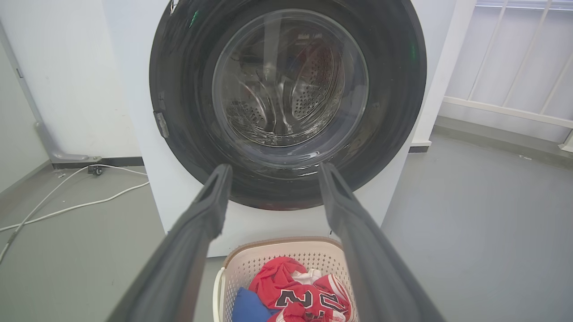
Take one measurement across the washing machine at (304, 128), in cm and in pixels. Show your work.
Actual size ≈ 53.8 cm
Edge pixels: (135, 128), (412, 128)
Apparent size = 412 - 135 = 277 px
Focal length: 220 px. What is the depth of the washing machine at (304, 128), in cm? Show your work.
Distance = focal length * actual size / apparent size = 220 * 53.8 / 277 = 42.7 cm
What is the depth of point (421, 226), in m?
0.794
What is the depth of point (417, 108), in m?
0.416
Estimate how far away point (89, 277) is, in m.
0.582
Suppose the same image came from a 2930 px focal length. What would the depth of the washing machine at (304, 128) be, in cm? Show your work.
Distance = focal length * actual size / apparent size = 2930 * 53.8 / 277 = 569.1 cm
